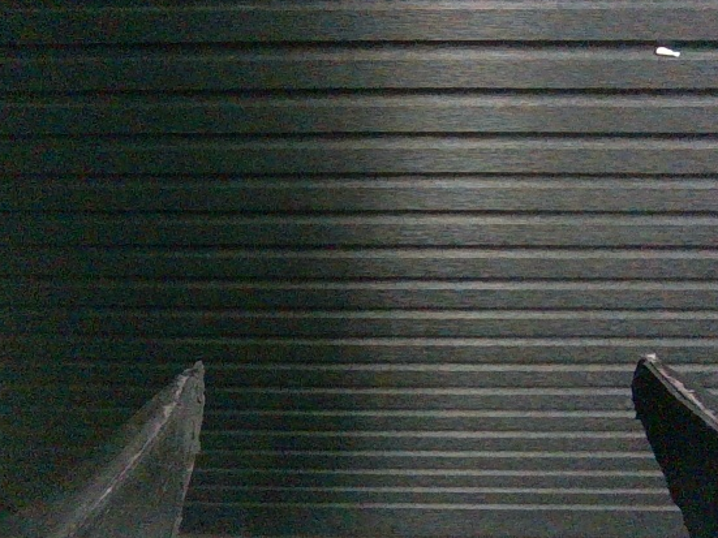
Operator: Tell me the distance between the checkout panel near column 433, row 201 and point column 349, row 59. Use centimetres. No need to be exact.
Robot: About 9 cm.
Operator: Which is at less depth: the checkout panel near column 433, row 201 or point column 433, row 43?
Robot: It looks like point column 433, row 43 is nearer.
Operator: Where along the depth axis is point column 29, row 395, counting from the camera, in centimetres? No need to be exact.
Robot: I'd estimate 37 cm.
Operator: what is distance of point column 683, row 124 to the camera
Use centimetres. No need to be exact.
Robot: It's 27 cm away.
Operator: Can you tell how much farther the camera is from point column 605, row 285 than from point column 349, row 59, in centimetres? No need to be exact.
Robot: 7 cm more distance.
